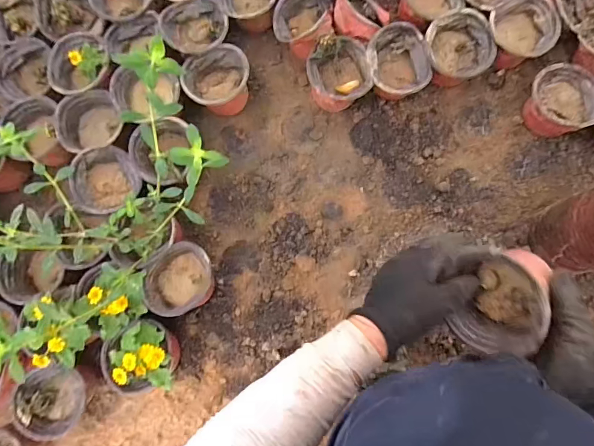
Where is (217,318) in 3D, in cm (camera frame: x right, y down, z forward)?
(-12.2, 14.8, 58.8)

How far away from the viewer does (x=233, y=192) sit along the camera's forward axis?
607mm

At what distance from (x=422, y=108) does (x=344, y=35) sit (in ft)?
0.550

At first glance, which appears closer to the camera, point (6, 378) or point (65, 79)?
point (6, 378)

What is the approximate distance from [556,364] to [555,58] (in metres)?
0.515

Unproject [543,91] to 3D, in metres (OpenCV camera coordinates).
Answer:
(0.367, -0.195, 0.566)

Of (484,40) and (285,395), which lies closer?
(285,395)

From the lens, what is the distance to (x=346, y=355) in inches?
12.92

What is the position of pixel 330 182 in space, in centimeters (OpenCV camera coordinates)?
(5.3, -6.4, 60.2)

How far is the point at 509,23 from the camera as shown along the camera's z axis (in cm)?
58.9

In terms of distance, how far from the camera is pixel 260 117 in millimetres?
619

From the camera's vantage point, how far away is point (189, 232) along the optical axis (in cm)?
60.1

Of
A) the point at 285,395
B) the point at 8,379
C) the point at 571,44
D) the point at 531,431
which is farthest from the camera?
the point at 571,44

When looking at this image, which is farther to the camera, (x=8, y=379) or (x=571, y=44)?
(x=571, y=44)

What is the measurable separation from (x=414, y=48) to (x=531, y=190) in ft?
0.907

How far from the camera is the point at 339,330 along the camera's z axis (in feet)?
1.149

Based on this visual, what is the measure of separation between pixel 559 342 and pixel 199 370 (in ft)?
1.511

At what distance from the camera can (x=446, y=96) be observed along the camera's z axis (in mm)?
614

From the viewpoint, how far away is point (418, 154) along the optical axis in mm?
591

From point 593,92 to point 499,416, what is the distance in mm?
553

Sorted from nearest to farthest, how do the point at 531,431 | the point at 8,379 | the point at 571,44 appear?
the point at 531,431 < the point at 8,379 < the point at 571,44

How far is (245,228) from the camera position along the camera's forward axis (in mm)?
606

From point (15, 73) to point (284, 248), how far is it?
20.68 inches
